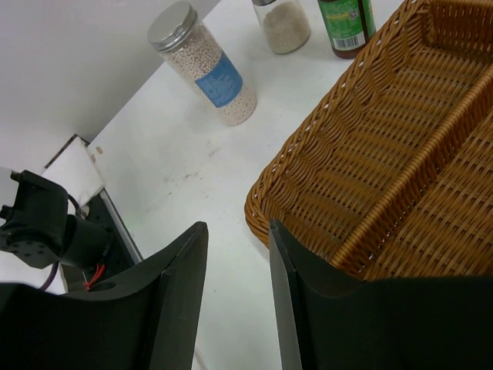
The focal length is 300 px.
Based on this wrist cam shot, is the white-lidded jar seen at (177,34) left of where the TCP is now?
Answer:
Yes
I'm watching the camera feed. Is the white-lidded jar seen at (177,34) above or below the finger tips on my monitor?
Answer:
Above
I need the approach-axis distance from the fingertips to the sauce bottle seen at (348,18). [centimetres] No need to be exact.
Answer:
26 cm
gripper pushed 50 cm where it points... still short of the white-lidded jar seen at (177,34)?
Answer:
No
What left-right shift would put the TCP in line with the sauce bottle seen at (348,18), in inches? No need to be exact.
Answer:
5 in right
